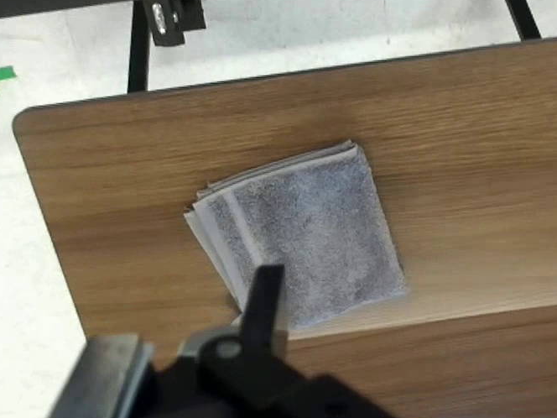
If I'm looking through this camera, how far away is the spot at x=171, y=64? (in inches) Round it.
51in
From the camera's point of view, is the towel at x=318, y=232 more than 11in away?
Yep
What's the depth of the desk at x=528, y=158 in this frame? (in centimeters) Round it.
57cm
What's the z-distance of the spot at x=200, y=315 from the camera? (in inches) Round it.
26in
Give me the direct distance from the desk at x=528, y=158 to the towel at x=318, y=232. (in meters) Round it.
0.21m
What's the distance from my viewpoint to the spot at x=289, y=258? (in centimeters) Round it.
60cm
